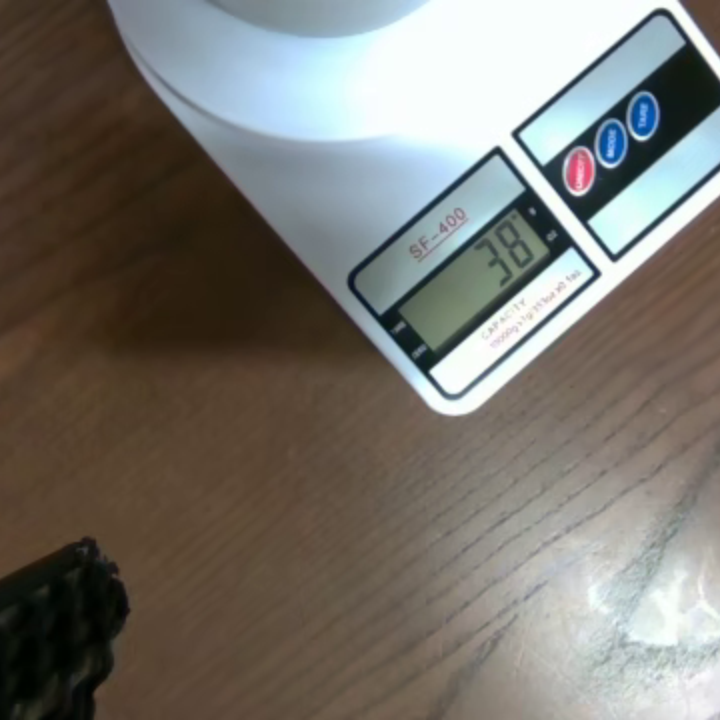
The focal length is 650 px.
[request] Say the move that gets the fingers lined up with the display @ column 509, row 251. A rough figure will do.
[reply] 0.03 m right, then 0.01 m up
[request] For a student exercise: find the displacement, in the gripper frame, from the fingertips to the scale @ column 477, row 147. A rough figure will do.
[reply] 0.02 m right, then 0.04 m up, then 0.15 m forward
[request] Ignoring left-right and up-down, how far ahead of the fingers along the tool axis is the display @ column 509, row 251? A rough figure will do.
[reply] Roughly 0.14 m
